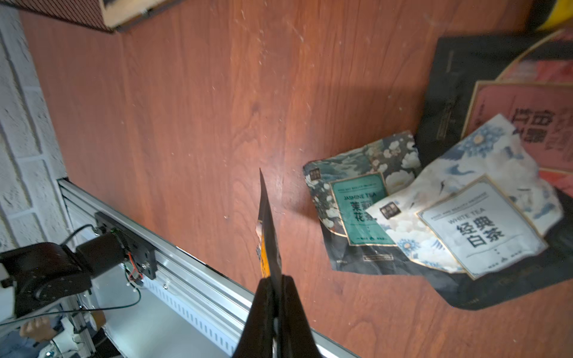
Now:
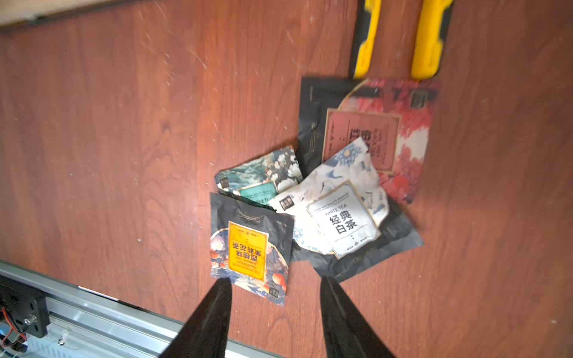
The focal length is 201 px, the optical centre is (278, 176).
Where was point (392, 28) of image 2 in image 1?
out of view
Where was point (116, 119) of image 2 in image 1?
[209, 103]
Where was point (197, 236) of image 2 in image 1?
[279, 221]
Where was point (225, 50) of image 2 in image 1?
[329, 16]
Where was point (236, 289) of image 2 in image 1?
[316, 280]
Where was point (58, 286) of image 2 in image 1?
[163, 244]
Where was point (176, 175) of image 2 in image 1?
[263, 160]
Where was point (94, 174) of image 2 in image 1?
[190, 155]
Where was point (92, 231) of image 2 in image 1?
[188, 204]
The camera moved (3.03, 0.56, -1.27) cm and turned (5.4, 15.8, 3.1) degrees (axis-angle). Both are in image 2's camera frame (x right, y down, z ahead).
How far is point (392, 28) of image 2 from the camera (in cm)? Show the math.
In image 1: out of view, so can't triangulate
Depth by eye ≈ 12.3 cm
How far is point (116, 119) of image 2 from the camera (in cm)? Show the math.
In image 1: (209, 103)
Lens distortion: small
Corrected for the turn = (209, 103) rotated by (-5.4, -15.8, -3.1) degrees = (138, 121)
Shift in x = 138 − 116 = 22 px
Pixels from centre = 138 − 278 = -140 px
Depth = (focal length × move right − pixels from centre × move ahead) ÷ shift = (201 × 3.03 − (-140) × (-1.27)) ÷ 22 = (609.03 − 177.8) ÷ 22 = 431.23 ÷ 22 = 19.6 cm
